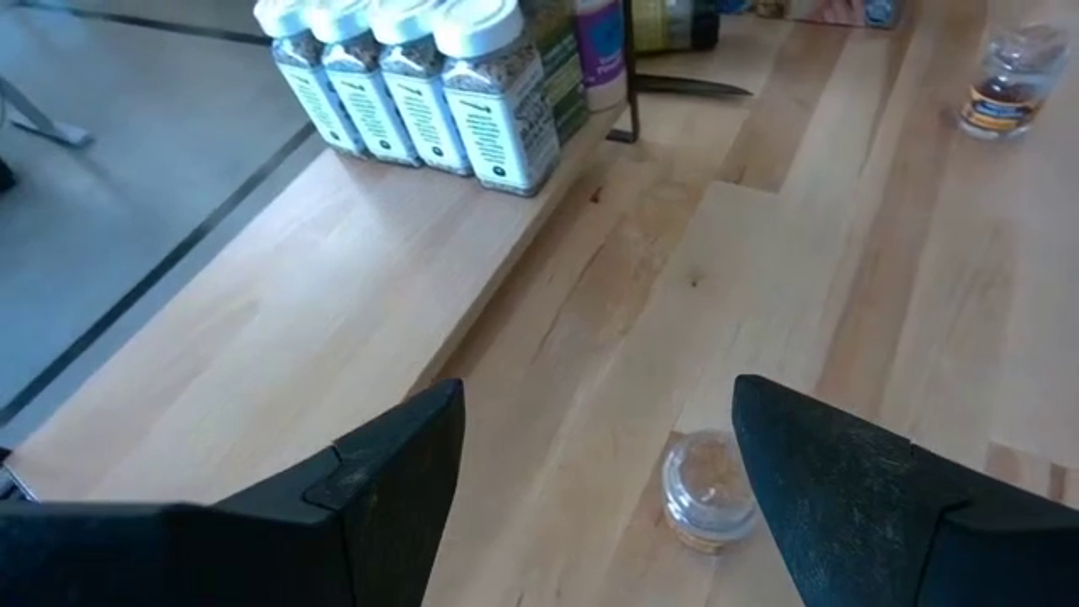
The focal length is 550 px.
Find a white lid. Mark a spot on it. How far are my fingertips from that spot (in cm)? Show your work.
Where the fingertips would meet: at (593, 403), depth ≈ 11.0 cm
White lid: at (477, 27), depth ≈ 26.1 cm
Ahead = object depth − fingertip depth = 26.1 − 11.0 = 15.1 cm
Right of the fingertips ≈ -4.1 cm
Down from the fingertips ≈ -15.4 cm
Total distance = √(ahead² + right² + down²) = √(15.1² + (-4.1)² + (-15.4)²) = 22.0 cm
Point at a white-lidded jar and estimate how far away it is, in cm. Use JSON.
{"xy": [282, 24], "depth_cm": 31.5}
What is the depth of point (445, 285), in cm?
30.9
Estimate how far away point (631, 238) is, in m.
0.359
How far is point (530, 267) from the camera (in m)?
0.362
